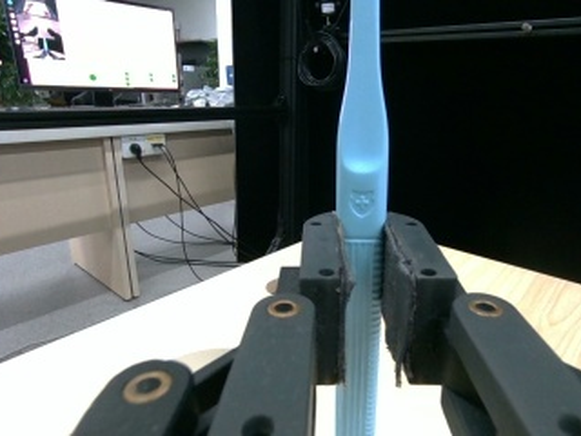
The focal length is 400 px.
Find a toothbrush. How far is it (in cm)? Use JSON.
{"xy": [362, 135], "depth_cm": 9.3}
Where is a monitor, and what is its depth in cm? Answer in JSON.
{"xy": [91, 44], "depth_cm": 152.8}
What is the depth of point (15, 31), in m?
1.36
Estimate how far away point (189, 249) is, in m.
2.08
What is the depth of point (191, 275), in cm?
182.0
